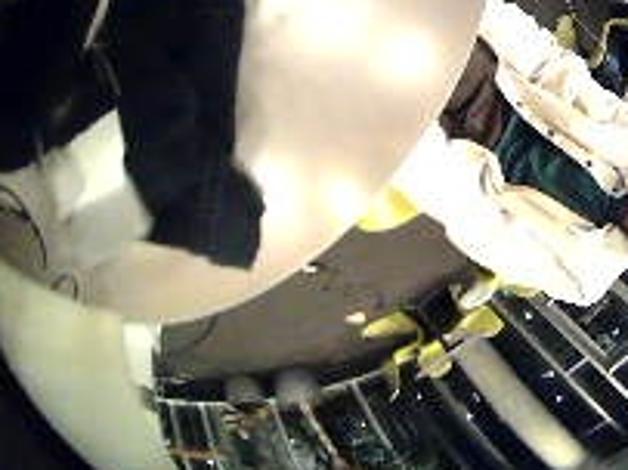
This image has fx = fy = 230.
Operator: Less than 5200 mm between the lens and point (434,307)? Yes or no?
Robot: Yes
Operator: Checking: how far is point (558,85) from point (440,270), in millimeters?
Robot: 2216
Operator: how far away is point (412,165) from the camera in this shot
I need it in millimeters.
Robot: 347
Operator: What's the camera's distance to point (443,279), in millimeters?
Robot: 2400
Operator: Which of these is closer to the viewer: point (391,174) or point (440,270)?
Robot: point (391,174)
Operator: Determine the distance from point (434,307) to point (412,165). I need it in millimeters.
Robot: 3047
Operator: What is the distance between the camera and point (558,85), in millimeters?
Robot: 220
